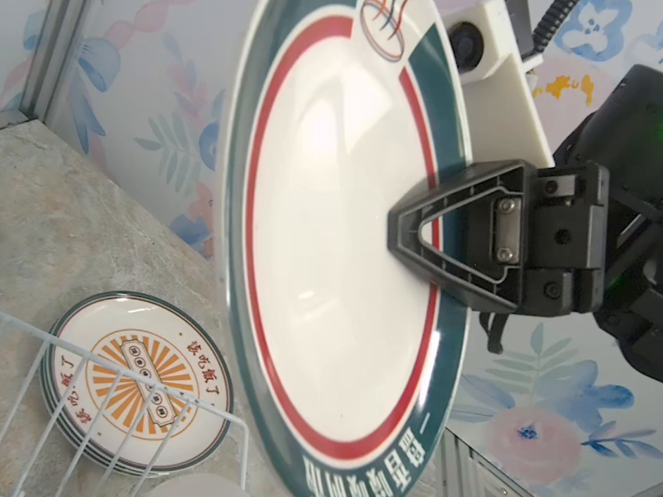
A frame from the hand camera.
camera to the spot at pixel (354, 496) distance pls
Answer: approximately 149 mm
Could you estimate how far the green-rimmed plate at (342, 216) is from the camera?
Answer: approximately 175 mm
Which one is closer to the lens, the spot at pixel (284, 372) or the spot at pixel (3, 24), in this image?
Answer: the spot at pixel (284, 372)
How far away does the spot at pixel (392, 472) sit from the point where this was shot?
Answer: approximately 175 mm
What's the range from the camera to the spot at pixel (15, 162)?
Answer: approximately 512 mm
